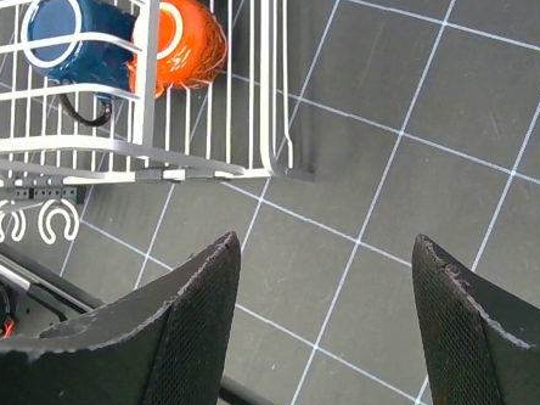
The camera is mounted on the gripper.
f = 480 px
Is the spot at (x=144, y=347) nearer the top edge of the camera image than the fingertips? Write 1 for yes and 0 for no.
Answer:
0
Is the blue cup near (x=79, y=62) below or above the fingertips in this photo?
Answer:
above
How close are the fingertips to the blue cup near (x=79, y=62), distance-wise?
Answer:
roughly 36.6 cm
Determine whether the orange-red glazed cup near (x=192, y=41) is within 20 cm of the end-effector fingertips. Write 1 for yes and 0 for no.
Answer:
0
